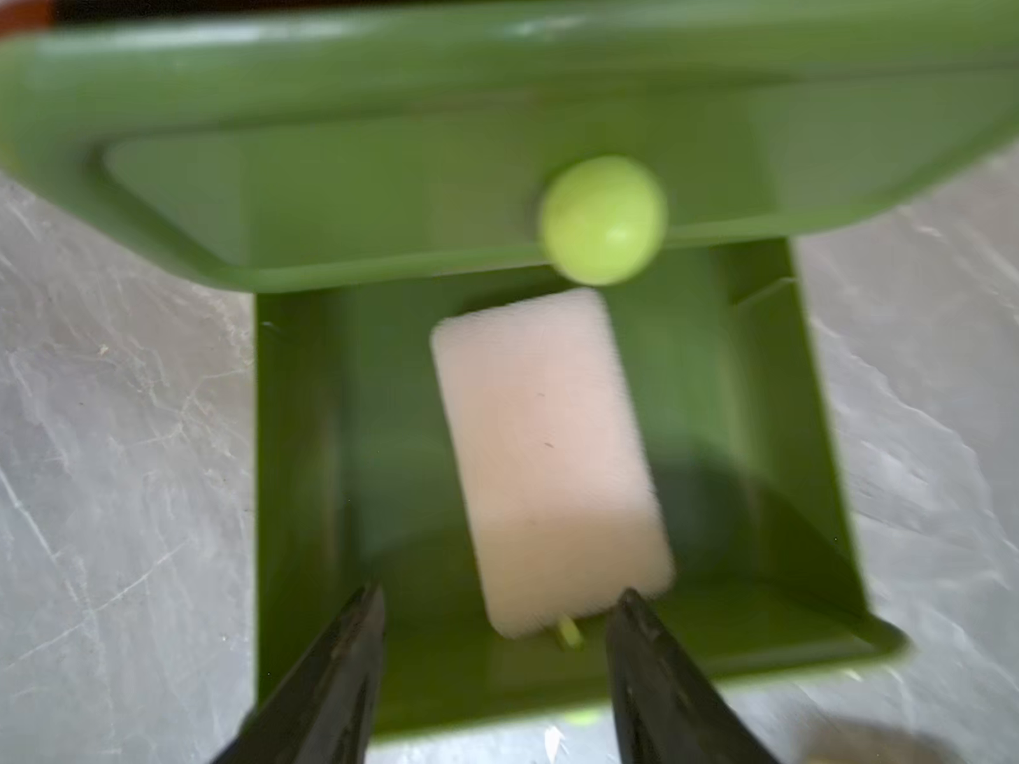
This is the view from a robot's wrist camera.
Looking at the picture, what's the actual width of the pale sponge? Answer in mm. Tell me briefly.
The width across the pale sponge works out to 72 millimetres.
